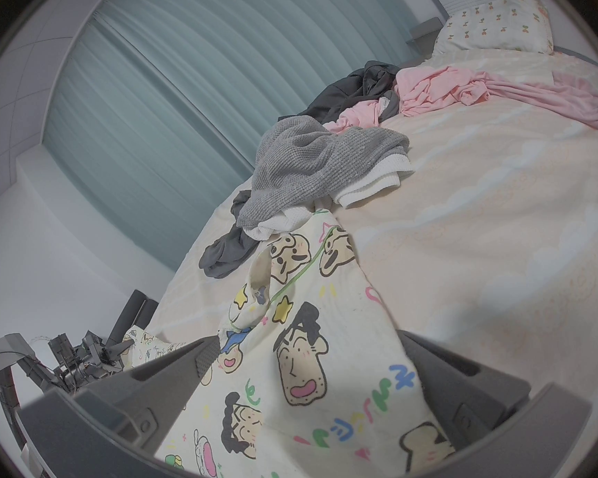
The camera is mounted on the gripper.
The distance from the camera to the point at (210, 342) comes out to 0.08m.
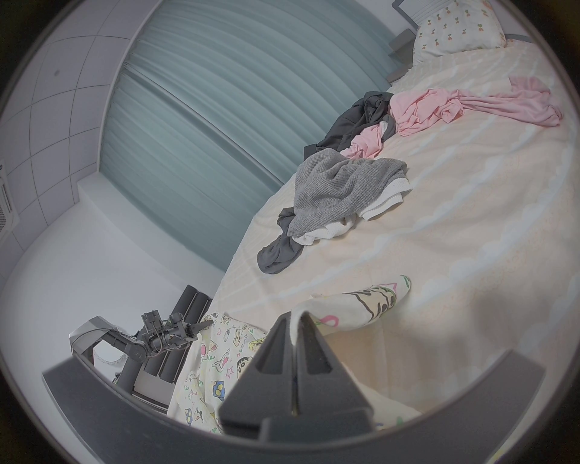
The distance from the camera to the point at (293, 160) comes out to 1.28m.
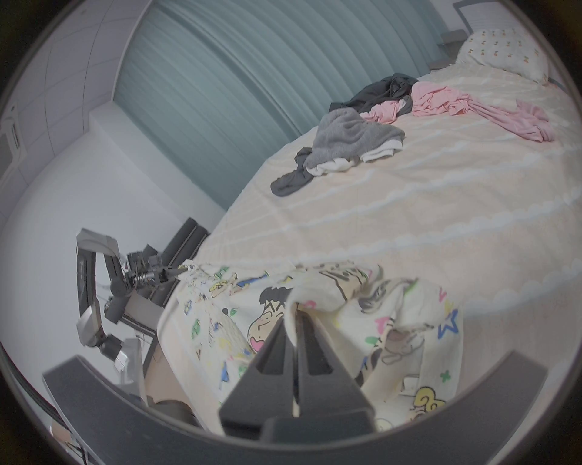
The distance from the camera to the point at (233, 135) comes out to 1.46m.
